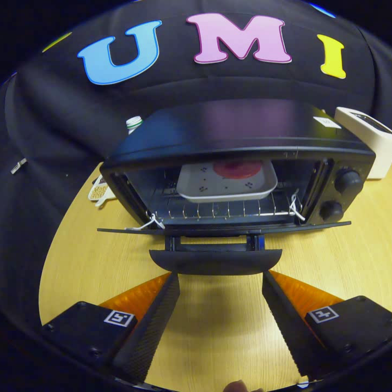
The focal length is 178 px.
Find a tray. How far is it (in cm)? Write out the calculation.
Pixel: (225, 182)
Endpoints: (177, 183), (276, 178)
Size in pixels = √((276 − 177)² + (183 − 178)²) = 99 px
Real size ≈ 15.4 cm
Depth = focal length × real size / size in pixels = 178 × 15.4 / 99 = 27.7 cm
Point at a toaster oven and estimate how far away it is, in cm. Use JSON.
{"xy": [244, 158], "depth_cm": 14.7}
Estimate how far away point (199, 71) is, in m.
0.464
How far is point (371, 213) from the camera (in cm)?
27.9
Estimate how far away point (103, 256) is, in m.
0.286
